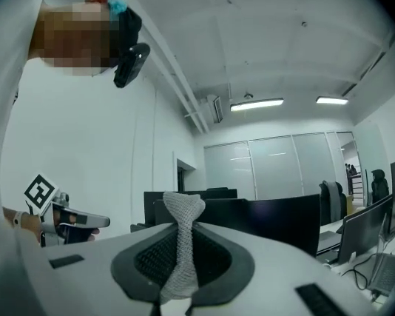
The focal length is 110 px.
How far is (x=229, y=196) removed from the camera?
1.932ft

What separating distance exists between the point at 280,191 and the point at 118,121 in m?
3.26

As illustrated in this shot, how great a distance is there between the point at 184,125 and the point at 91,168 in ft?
7.51

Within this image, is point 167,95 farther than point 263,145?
No

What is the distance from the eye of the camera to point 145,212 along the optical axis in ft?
2.21

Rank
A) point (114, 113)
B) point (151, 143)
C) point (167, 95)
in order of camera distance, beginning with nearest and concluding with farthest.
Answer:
point (114, 113) → point (151, 143) → point (167, 95)

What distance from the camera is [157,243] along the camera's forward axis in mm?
61

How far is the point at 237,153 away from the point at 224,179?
74.7 centimetres

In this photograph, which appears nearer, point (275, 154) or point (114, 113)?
point (114, 113)

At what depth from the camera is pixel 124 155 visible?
90.1cm

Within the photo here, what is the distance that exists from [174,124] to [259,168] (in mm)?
2223

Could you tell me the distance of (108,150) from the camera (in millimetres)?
738

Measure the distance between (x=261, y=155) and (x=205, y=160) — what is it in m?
1.43

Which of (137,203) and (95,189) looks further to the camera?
(137,203)

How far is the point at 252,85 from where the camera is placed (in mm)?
2598

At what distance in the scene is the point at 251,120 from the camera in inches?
116.37

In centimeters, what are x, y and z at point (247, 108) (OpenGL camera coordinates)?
(108.4, 107.3, -228.3)

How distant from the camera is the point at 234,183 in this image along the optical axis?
268.6 centimetres

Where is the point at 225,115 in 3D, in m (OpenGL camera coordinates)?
(0.820, 1.235, -3.213)

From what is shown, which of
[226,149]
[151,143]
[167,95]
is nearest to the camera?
[151,143]

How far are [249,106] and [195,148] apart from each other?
5.620 feet

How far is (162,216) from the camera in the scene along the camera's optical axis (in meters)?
0.37

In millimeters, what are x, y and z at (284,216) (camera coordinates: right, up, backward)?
(228, -145, -231)
